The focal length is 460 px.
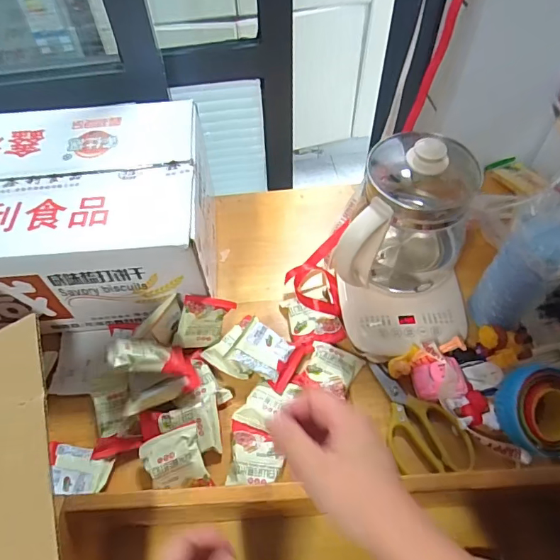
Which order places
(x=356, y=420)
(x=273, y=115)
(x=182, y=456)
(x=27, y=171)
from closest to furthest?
(x=356, y=420), (x=182, y=456), (x=27, y=171), (x=273, y=115)

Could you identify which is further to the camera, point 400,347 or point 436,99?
point 436,99

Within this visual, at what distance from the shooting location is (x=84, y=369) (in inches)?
24.23

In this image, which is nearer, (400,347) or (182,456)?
(182,456)

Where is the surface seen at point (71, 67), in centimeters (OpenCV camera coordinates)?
(-28.4, -28.9, 62.6)

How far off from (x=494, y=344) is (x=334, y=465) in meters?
0.369

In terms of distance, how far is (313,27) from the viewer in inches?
57.69

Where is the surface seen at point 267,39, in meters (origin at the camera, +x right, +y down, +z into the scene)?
(-0.018, -0.349, 0.667)

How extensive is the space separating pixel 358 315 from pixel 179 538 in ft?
1.173

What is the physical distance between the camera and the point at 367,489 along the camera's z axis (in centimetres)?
28.0

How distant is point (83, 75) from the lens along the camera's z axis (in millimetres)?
630

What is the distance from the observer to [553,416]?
1.759ft

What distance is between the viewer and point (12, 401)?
36.1 cm

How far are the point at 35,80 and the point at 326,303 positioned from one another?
0.501 m

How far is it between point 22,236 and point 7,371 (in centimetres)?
19.4

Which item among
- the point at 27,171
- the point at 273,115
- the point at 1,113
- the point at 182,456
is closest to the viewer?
the point at 182,456

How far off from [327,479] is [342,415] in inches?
1.70

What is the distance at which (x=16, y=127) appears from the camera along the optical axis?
624 mm

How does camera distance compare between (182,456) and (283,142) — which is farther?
(283,142)

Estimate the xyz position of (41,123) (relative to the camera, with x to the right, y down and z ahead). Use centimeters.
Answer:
(-32.5, -21.3, 62.6)

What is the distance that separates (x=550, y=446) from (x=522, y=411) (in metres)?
0.059

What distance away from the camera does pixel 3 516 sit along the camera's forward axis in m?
0.314

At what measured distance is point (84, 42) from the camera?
1.340m
